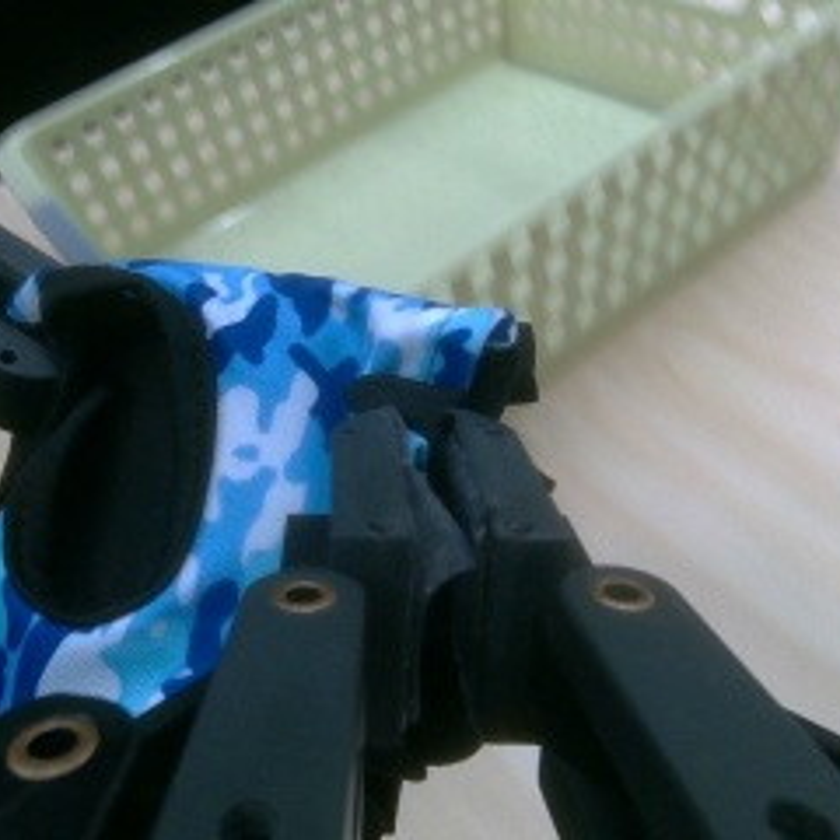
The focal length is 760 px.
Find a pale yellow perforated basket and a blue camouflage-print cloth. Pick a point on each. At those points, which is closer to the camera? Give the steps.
Pale yellow perforated basket: at (502, 152), depth ≈ 37.3 cm
Blue camouflage-print cloth: at (306, 334), depth ≈ 10.3 cm
Depths: 10.3 < 37.3
Answer: blue camouflage-print cloth
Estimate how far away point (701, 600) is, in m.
0.21
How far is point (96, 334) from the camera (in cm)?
12.0
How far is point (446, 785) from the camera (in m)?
0.20
